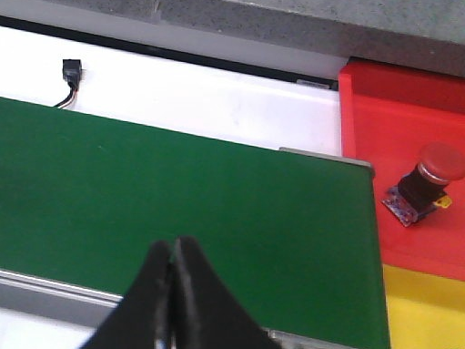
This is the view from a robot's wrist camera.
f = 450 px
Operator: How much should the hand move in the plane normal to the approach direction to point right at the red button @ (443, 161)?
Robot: 21.6 cm to the right, 6.5 cm down.
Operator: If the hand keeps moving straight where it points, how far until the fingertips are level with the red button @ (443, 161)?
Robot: 24.4 cm.
